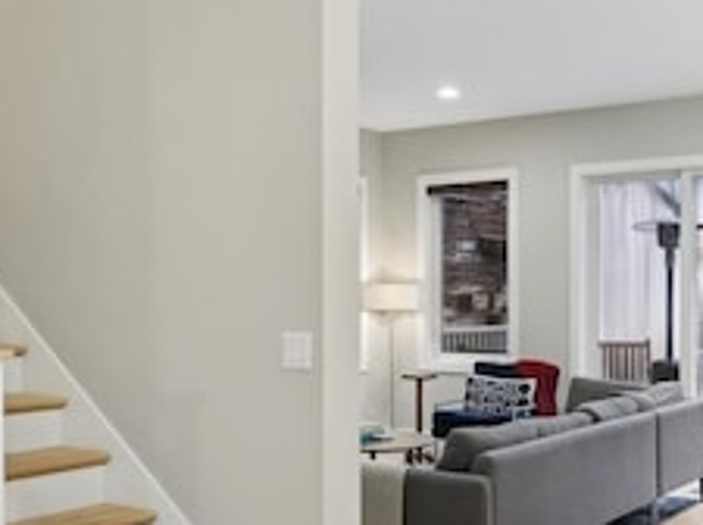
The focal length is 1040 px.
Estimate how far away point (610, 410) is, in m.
5.699
